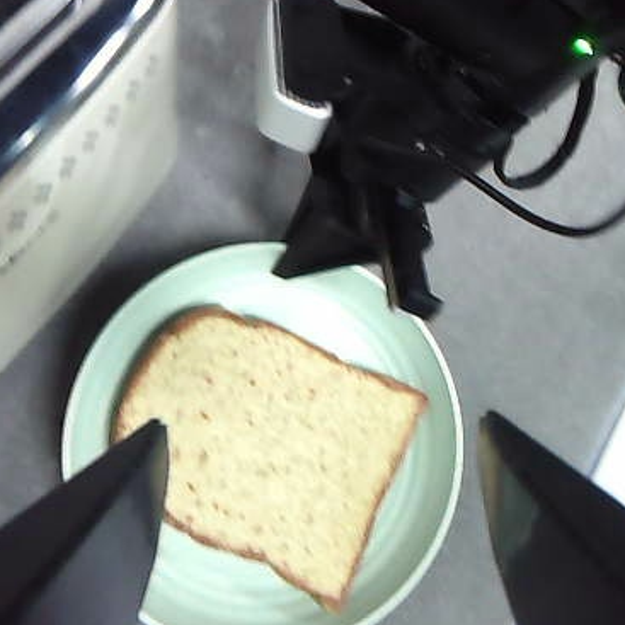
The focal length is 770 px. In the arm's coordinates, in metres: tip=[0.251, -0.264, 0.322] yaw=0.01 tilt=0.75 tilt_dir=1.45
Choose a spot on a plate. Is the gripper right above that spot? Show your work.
Plate: pixel (220, 603)
Spot straight below the gripper: (262, 521)
Error right in the image ~ -0.018 m
Error up in the image ~ -0.036 m
Image right, in the arm's axes = (cos(yaw), sin(yaw)) = (cos(0.01), sin(0.01)) = (1.000, 0.010)
Image up, in the arm's axes = (-sin(yaw), cos(yaw)) = (-0.010, 1.000)
Move = error right * image right + error up * image up = -0.018 * (1.000, 0.010) + (-0.036) * (-0.010, 1.000) = (-0.018, -0.036) m
Goal = tip + move = (0.251, -0.264) + (-0.018, -0.036) = (0.233, -0.300) m
Distance to move = sqrt((-0.018)**2 + (-0.036)**2) = 0.040 m
Lined up (within 0.02 m)? 0.040 >= 0.02, so no
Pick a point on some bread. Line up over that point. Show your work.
Bread: pixel (288, 436)
Spot straight below the gripper: (262, 521)
Error right in the image ~ 0.012 m
Error up in the image ~ 0.040 m
Image right, in the arm's axes = (cos(yaw), sin(yaw)) = (cos(0.01), sin(0.01)) = (1.000, 0.010)
Image up, in the arm's axes = (-sin(yaw), cos(yaw)) = (-0.010, 1.000)
Move = error right * image right + error up * image up = 0.012 * (1.000, 0.010) + 0.040 * (-0.010, 1.000) = (0.012, 0.040) m
Goal = tip + move = (0.251, -0.264) + (0.012, 0.040) = (0.263, -0.224) m
Distance to move = sqrt(0.012**2 + 0.040**2) = 0.042 m
Lined up to begin with (within 0.02 m)? 0.042 >= 0.02, so no
